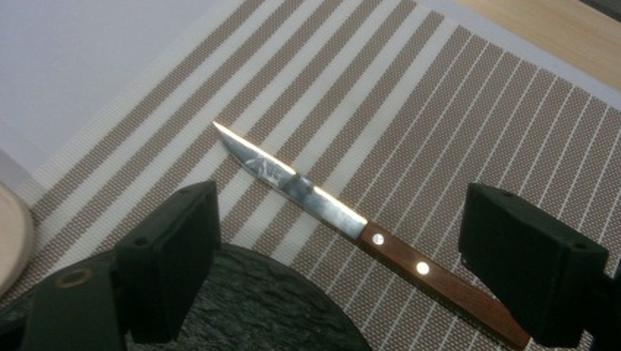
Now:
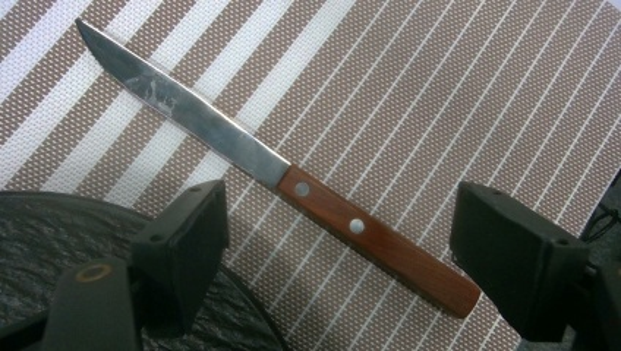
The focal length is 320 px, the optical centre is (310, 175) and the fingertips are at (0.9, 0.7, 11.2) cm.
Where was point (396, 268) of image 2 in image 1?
[457, 303]
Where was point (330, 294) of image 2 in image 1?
[404, 329]
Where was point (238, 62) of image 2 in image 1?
[320, 149]
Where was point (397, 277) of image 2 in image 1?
[458, 314]
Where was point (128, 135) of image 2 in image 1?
[243, 200]
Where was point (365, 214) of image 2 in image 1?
[428, 258]
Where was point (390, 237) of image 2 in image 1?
[449, 278]
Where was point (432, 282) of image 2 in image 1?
[490, 316]
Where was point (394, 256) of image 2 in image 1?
[455, 293]
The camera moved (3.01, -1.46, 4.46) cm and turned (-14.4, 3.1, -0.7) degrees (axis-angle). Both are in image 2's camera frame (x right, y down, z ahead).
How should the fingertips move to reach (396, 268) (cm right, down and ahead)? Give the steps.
In image 1: (457, 303)
Lens distortion: small
Without the rotation = (457, 303) rotated by (14.4, -3.1, 0.7) degrees = (427, 216)
Parallax in y = 216 - 268 = -52 px
Pixels from centre = 216 - 175 = 41 px
Depth = (focal length × move down - pixels from centre × move ahead) / parallax = (320 × (-1.46) - 41 × 4.46) / (-52) = (-467.2 - 182.86) / (-52) = -650.06 / (-52) = 12.5 cm
Right of the camera = (x - centre x) × depth / focal length = (396 - 310) × 12.5 / 320 = 3.4 cm
Down from the camera = (y - centre y) × depth / focal length = (268 - 175) × 12.5 / 320 = 3.6 cm
Offset = (right, down, depth) - fingertips = (3.4, 3.6, 12.5) - (0.9, 0.7, 11.2) = (2.5, 2.9, 1.3) cm
Would the fingertips close on that exact spot? no
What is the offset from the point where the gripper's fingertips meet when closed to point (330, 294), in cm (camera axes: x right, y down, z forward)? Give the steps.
In image 1: (404, 329)
Lens distortion: small
Without the rotation = (404, 329) rotated by (14.4, -3.1, 0.7) degrees = (377, 238)
Parallax in y = 238 - 294 = -56 px
Pixels from centre = 238 - 175 = 63 px
Depth = (focal length × move down - pixels from centre × move ahead) / parallax = (320 × (-1.46) - 63 × 4.46) / (-56) = (-467.2 - 280.98) / (-56) = -748.18 / (-56) = 13.4 cm
Right of the camera = (x - centre x) × depth / focal length = (330 - 310) × 13.4 / 320 = 0.8 cm
Down from the camera = (y - centre y) × depth / focal length = (294 - 175) × 13.4 / 320 = 5.0 cm
Offset = (right, down, depth) - fingertips = (0.8, 5.0, 13.4) - (0.9, 0.7, 11.2) = (-0.1, 4.3, 2.2) cm
Would the fingertips close on that exact spot? no
